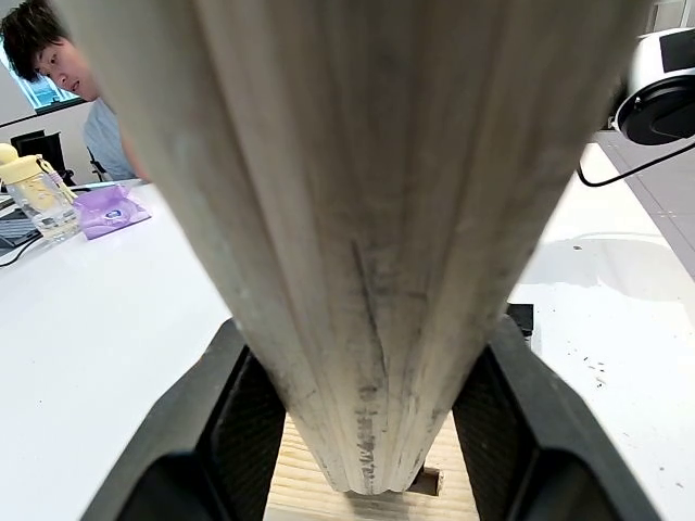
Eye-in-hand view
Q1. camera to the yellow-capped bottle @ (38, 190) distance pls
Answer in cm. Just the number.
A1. 61.0

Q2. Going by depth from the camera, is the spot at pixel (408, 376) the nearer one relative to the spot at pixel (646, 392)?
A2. Yes.

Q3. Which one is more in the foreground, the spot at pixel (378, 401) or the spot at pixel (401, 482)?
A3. spot at pixel (378, 401)

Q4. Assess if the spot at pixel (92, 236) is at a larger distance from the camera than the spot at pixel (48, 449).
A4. Yes.

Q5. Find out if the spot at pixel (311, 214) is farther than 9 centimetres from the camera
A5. No.

